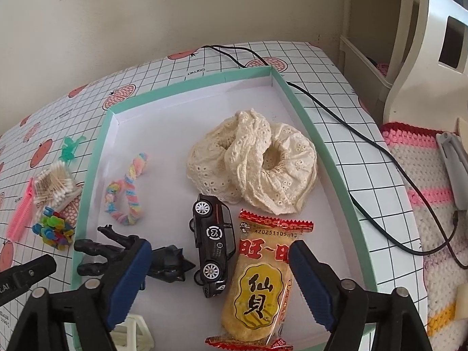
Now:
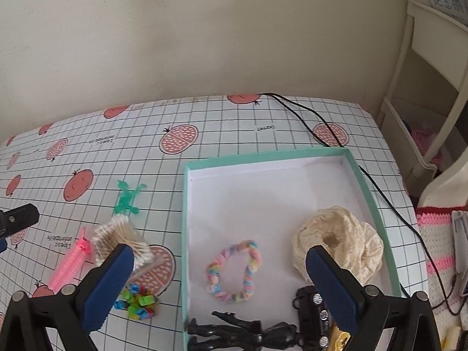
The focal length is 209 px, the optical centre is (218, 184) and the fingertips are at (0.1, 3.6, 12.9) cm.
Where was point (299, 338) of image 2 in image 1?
[192, 270]
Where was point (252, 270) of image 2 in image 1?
[132, 178]
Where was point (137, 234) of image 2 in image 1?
[70, 175]
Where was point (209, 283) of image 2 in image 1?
[105, 202]
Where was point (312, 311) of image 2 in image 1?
[199, 226]
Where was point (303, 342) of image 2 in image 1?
[200, 278]
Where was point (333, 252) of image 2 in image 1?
[224, 151]
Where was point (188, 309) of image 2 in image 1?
[86, 230]
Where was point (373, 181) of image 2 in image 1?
[314, 98]
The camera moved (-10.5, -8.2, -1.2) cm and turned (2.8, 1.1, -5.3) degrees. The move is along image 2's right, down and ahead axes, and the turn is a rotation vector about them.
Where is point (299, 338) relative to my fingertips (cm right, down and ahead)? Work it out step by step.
Match in image 1: (192, 270)
Lens distortion: too large to triangulate
Estimated depth: about 14.8 cm
Right of the camera: about 7.7 cm
Down from the camera: about 14.7 cm
From the fingertips = (right, down, depth) - fingertips = (7.7, 14.7, 14.8) - (0.1, 3.6, 12.9) = (7.6, 11.1, 1.9) cm
Between the fingers? no
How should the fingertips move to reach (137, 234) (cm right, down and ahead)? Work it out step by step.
Match in image 1: (70, 175)
Lens distortion: too large to triangulate
Estimated depth: about 23.8 cm
Right of the camera: about -9.8 cm
Down from the camera: about 6.2 cm
From the fingertips = (right, down, depth) - fingertips = (-9.8, 6.2, 23.8) - (0.1, 3.6, 12.9) = (-9.9, 2.6, 10.9) cm
Between the fingers? no
